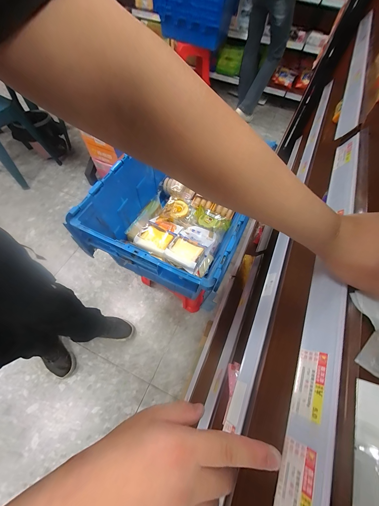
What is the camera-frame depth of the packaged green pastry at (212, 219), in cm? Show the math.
Opposite edges: (195, 214), (233, 214)
Actual size across the view ≈ 15.1 cm
Size in the image = 233 − 195 = 38 px
Focal length ≈ 200 px
Depth = focal length × actual size / size in the image = 200 × 15.1 / 38 = 79.5 cm
